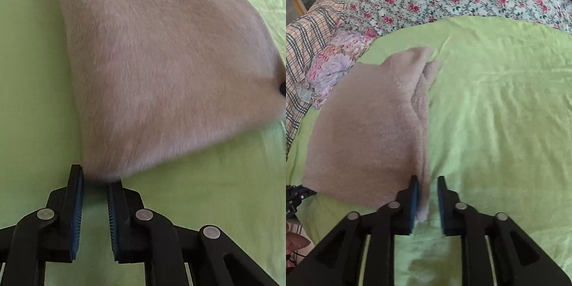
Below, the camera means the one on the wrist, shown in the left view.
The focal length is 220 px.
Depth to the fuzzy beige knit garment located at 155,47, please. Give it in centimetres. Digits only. 13.6
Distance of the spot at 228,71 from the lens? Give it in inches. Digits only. 6.4
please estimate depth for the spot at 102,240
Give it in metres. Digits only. 0.122
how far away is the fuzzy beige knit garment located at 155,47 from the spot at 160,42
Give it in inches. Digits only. 0.3
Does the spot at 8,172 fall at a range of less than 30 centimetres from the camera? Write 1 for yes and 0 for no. 1
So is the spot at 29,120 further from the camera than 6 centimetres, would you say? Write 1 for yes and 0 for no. 1
